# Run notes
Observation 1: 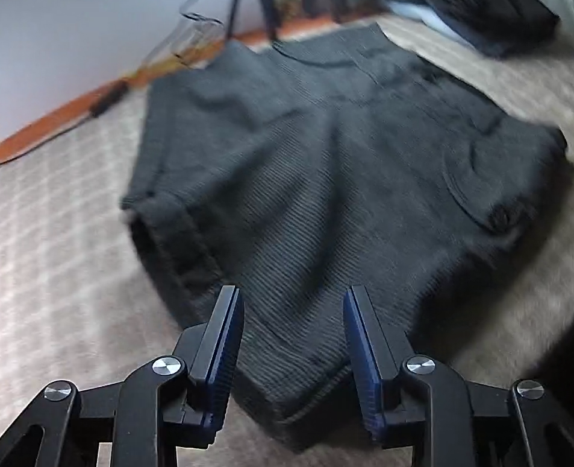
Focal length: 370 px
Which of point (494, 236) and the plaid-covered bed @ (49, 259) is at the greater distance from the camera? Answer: the plaid-covered bed @ (49, 259)
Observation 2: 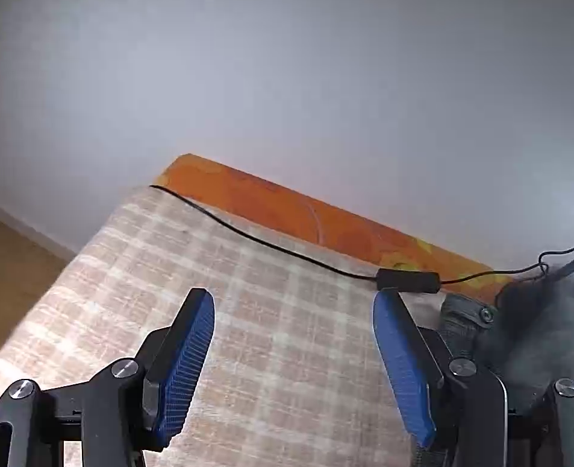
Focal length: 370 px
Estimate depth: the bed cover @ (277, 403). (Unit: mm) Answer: around 232mm
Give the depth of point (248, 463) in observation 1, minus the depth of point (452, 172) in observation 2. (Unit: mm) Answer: -172mm
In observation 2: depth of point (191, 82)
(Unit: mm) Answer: around 348mm
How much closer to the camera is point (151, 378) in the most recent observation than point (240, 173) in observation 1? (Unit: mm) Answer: 215mm
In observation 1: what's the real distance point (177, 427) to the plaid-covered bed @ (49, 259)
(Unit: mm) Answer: around 277mm
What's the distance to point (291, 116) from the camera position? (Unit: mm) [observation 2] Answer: around 358mm
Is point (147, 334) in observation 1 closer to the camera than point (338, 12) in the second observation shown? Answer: yes
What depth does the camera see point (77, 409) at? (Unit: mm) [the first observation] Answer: around 66mm
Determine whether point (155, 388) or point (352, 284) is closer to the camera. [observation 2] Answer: point (155, 388)
